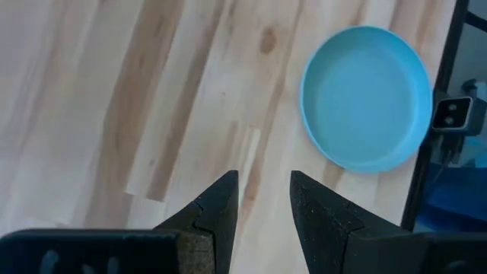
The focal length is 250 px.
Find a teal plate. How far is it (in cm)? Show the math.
Pixel: (366, 100)
Opposite edges: (359, 171), (373, 26)
Span in the image = √((373 − 359)² + (171 − 26)²) = 146 px
Real span ≈ 18.9 cm
Distance from the camera = focal length × real span ÷ span in the image = 250 × 18.9 ÷ 146 = 32.4 cm
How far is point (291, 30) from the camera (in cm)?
31.2
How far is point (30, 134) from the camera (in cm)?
25.8
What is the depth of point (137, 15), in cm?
27.8
